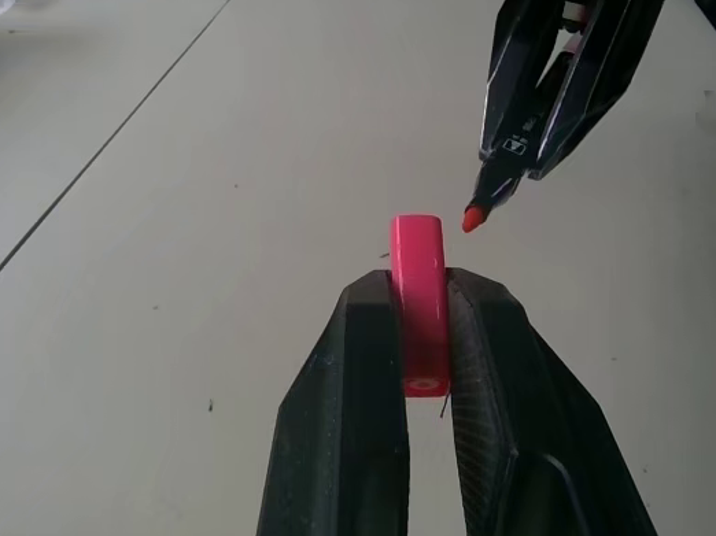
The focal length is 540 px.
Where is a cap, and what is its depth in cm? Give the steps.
Position in the image: (420, 302)
Edge pixels: (413, 214), (427, 397)
Span in the image = sqrt((427 - 413)^2 + (397 - 214)^2) = 184 px
Physical span ≈ 3.2 cm
Distance = focal length * physical span / span in the image = 540 * 3.2 / 184 = 9.4 cm
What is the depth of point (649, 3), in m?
0.134
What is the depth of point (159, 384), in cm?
18.6
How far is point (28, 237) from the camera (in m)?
0.230
